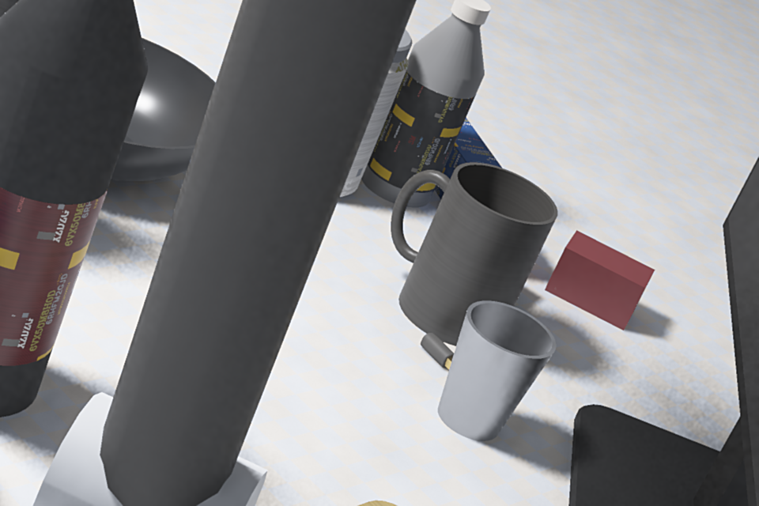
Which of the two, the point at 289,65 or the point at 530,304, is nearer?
the point at 289,65

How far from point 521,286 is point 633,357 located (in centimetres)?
14.7

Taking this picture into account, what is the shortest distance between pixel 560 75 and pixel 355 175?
0.513m

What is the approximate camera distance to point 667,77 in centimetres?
210.4

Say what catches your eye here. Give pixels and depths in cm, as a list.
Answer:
- block (599, 280): 152.1 cm
- plug (437, 349): 137.0 cm

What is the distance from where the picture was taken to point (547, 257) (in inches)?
62.80

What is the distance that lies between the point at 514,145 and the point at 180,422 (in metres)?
1.019

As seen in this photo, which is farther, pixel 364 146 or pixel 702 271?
pixel 702 271

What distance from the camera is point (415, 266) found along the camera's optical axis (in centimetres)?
141.4

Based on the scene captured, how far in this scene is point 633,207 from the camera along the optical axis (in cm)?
175.5

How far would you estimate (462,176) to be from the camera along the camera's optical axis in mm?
1412

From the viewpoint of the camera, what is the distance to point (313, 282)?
1409 mm

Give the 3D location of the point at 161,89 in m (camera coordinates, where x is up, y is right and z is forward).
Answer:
(0.133, -0.178, 1.519)

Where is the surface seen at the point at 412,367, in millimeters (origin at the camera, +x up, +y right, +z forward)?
(-83, 24, 1357)

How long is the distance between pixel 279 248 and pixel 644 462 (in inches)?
26.02

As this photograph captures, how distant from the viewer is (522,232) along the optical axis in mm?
1361

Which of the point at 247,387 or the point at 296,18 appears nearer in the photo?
the point at 296,18

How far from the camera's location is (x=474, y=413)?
4.230ft
